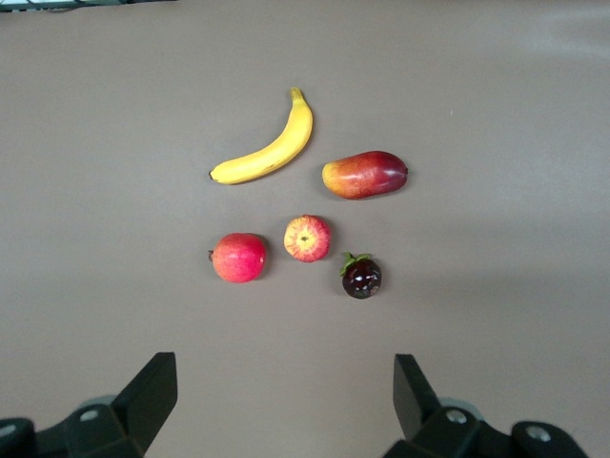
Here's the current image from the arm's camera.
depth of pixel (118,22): 59.7 centimeters.
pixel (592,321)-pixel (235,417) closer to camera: Pixel (592,321).
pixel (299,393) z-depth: 61.8 centimeters.
